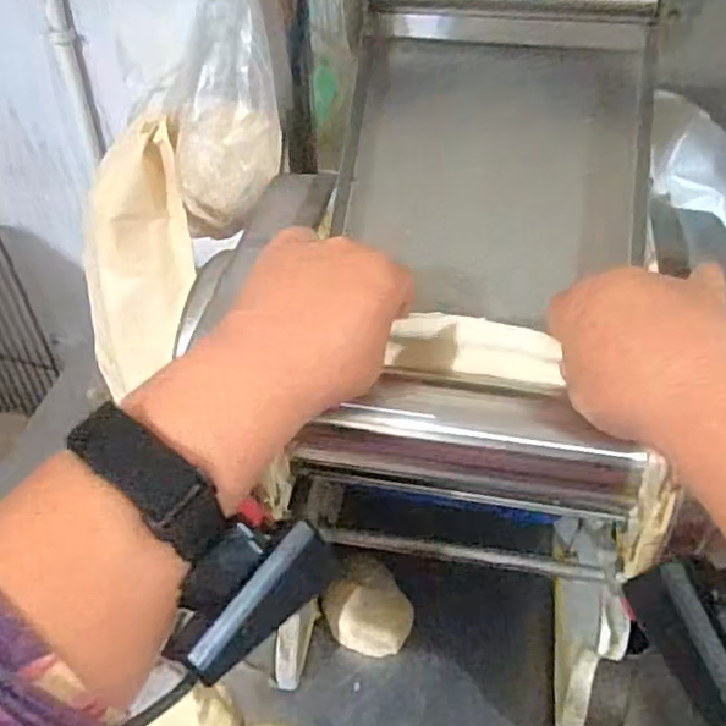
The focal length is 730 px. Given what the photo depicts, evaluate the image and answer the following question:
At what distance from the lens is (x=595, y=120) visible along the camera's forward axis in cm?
47.9

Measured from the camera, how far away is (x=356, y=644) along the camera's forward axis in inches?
23.97

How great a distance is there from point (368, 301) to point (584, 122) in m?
0.24

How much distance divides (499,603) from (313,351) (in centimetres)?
40.5

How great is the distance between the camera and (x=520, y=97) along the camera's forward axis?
498 millimetres

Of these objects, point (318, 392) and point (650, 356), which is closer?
point (650, 356)

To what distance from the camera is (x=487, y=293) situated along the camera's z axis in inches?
17.41

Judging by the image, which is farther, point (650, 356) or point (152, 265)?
point (152, 265)

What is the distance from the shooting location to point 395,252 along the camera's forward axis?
0.46 metres

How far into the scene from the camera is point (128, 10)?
2.629 ft

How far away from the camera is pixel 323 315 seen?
0.32 m

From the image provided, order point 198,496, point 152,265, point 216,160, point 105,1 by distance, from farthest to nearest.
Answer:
point 105,1, point 152,265, point 216,160, point 198,496

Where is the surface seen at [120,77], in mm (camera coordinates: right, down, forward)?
(-281, -332, 844)

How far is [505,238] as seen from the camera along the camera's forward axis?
461 millimetres

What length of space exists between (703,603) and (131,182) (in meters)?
0.46

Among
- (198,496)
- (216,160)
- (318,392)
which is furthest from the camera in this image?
(216,160)

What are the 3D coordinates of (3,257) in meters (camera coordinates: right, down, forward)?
(-0.525, -0.156, 1.068)

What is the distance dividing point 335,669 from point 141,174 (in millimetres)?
422

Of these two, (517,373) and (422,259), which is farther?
(422,259)

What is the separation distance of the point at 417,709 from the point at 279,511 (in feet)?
0.94

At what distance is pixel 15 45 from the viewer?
84.4 cm

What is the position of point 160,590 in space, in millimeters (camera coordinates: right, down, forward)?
(-72, 80, 262)

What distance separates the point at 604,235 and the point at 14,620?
36.8 centimetres
